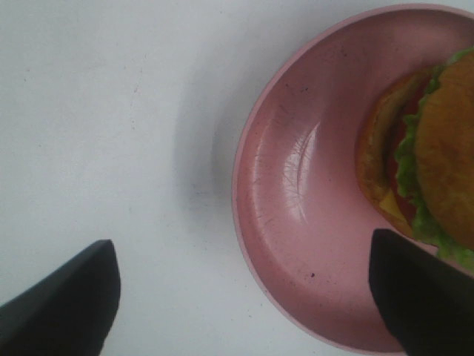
Centering the tool tip on the pink dish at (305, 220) calls for a sideways translation of 47 millimetres to the right.
In the gripper's forward direction, the gap from the tips to the pink dish measures 110 millimetres.
